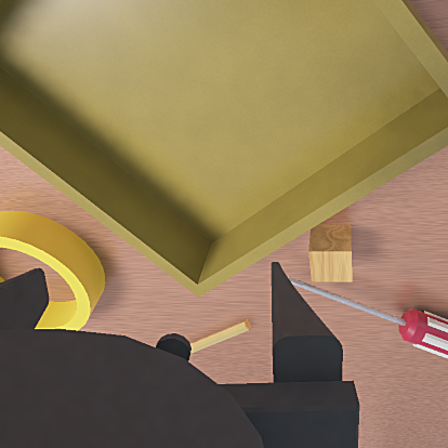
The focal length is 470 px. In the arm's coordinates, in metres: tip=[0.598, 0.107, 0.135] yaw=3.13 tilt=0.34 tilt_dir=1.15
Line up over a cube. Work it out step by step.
Cube: pixel (330, 253)
Where the gripper would land: (239, 95)
Gap right in the picture ≈ 0.049 m
Gap up in the picture ≈ -0.080 m
Picture right, in the arm's axes = (cos(yaw), sin(yaw)) = (cos(3.13), sin(3.13)) = (-1.000, 0.012)
Picture up, in the arm's axes = (-sin(yaw), cos(yaw)) = (-0.012, -1.000)
Move = gap right × picture right + gap up × picture up = 0.049 × (-1.000, 0.012) + (-0.080) × (-0.012, -1.000) = (-0.048, 0.081) m
Target = tip + move = (0.598, 0.107) + (-0.048, 0.081) = (0.550, 0.188) m
Length of the move = √((-0.048)² + 0.081²) = 0.094 m
Already lined up (within 0.02 m)? 0.094 ≥ 0.02, so no
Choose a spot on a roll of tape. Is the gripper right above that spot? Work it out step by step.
Roll of tape: pixel (39, 245)
Where the gripper would land: (239, 95)
Gap right in the picture ≈ -0.123 m
Gap up in the picture ≈ -0.091 m
Picture right, in the arm's axes = (cos(yaw), sin(yaw)) = (cos(3.13), sin(3.13)) = (-1.000, 0.012)
Picture up, in the arm's axes = (-sin(yaw), cos(yaw)) = (-0.012, -1.000)
Move = gap right × picture right + gap up × picture up = -0.123 × (-1.000, 0.012) + (-0.091) × (-0.012, -1.000) = (0.124, 0.090) m
Target = tip + move = (0.598, 0.107) + (0.124, 0.090) = (0.722, 0.197) m
Length of the move = √(0.124² + 0.090²) = 0.153 m
Lined up (within 0.02 m)? 0.153 ≥ 0.02, so no
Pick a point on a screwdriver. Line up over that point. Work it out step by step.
Screwdriver: pixel (443, 337)
Where the gripper would land: (239, 95)
Gap right in the picture ≈ 0.121 m
Gap up in the picture ≈ -0.147 m
Picture right, in the arm's axes = (cos(yaw), sin(yaw)) = (cos(3.13), sin(3.13)) = (-1.000, 0.012)
Picture up, in the arm's axes = (-sin(yaw), cos(yaw)) = (-0.012, -1.000)
Move = gap right × picture right + gap up × picture up = 0.121 × (-1.000, 0.012) + (-0.147) × (-0.012, -1.000) = (-0.119, 0.148) m
Target = tip + move = (0.598, 0.107) + (-0.119, 0.148) = (0.479, 0.255) m
Length of the move = √((-0.119)² + 0.148²) = 0.190 m
Already lined up (within 0.02 m)? 0.190 ≥ 0.02, so no
